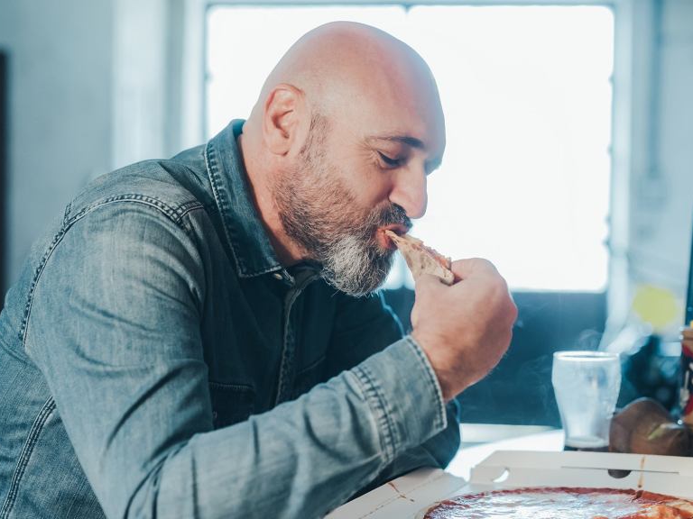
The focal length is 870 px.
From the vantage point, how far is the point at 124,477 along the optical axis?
73 cm

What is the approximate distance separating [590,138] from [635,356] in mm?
3779

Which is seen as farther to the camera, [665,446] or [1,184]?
[1,184]

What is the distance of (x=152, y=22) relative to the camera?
4.87 meters

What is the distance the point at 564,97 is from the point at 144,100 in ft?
7.83

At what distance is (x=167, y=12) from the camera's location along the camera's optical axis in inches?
201

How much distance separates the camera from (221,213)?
108 centimetres

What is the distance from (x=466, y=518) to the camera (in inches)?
35.0

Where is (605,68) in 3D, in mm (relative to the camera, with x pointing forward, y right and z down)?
(5020, 1506, -1108)

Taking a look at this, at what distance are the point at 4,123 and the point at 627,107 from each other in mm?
3406

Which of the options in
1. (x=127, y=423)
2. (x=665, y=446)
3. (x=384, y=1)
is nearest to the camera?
(x=127, y=423)

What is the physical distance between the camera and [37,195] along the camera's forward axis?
443 centimetres

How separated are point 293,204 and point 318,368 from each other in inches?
11.6

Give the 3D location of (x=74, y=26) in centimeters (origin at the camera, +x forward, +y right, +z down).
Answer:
(439, -138, -118)

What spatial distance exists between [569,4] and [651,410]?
13.9 feet

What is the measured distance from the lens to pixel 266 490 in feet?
2.35

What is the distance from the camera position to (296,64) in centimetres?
111

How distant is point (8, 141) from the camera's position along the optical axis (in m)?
4.45

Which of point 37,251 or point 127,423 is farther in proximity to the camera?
point 37,251

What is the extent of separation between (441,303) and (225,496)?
282 millimetres

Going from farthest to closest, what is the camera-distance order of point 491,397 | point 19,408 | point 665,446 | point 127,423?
point 491,397 → point 665,446 → point 19,408 → point 127,423

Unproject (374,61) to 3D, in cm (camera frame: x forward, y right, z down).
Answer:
(106, 3, -24)

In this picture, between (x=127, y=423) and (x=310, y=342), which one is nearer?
(x=127, y=423)
